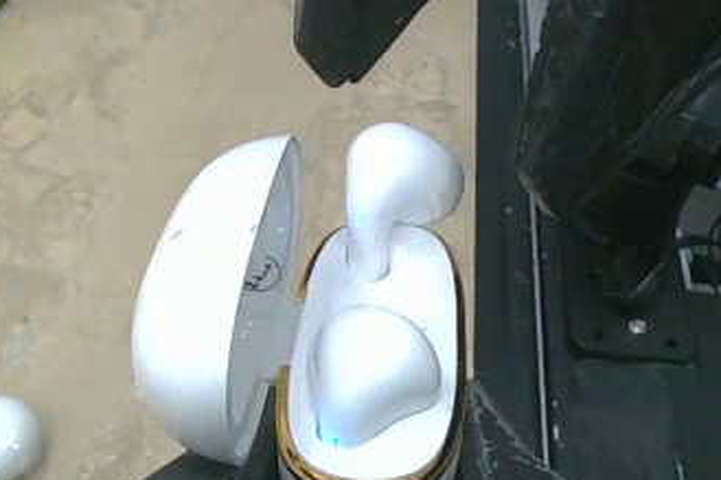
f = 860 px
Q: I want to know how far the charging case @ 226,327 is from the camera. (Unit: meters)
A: approx. 0.091 meters
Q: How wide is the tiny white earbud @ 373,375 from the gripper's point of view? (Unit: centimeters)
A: approx. 1.5 centimeters
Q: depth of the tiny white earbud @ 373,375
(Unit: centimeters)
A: approx. 9.7 centimeters
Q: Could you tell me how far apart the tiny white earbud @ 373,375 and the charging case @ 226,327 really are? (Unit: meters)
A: approx. 0.018 meters
